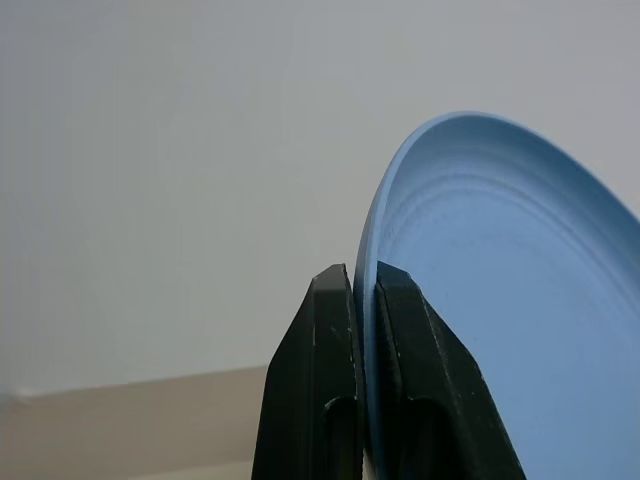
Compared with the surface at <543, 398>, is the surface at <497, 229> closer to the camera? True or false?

false

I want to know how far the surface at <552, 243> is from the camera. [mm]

180

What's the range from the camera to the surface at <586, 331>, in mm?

168

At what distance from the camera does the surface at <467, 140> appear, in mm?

156

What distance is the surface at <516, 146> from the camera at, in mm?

172

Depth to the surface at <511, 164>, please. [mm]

175

